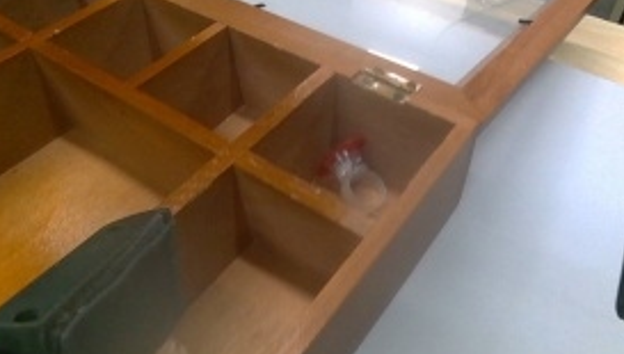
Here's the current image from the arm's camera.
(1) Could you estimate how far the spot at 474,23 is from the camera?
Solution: About 10.5 in from the camera.
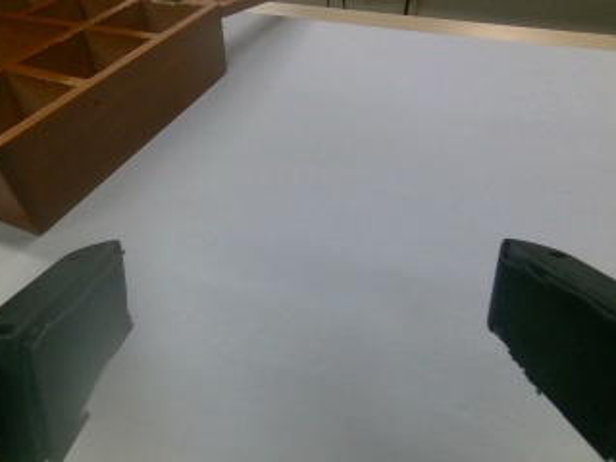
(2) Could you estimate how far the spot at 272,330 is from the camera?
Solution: About 6.4 in from the camera.
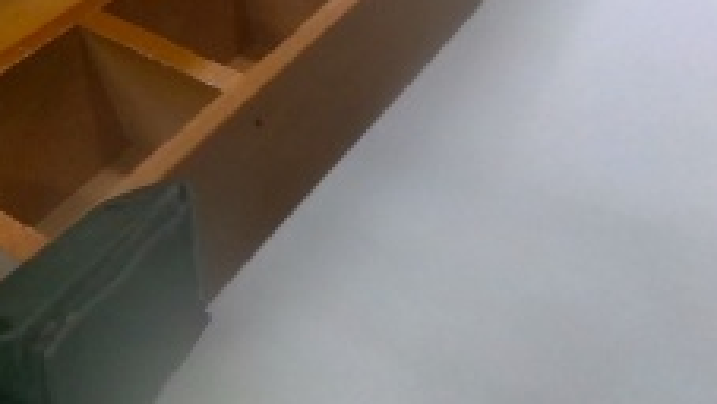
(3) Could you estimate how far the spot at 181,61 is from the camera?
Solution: About 7.2 in from the camera.
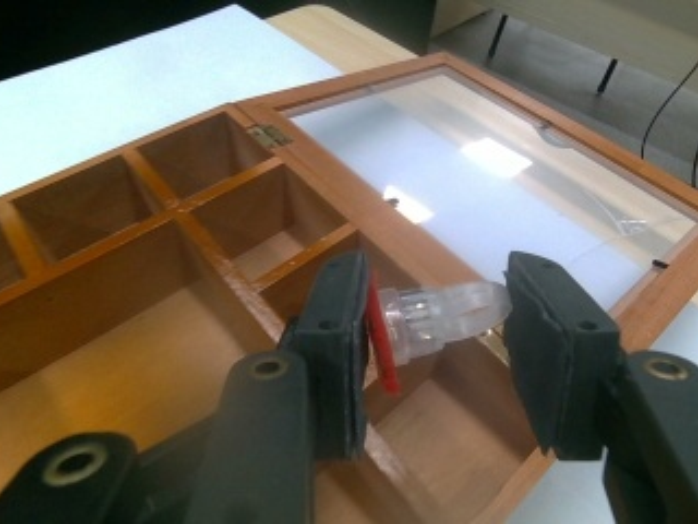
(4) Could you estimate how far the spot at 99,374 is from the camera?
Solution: About 9.5 in from the camera.
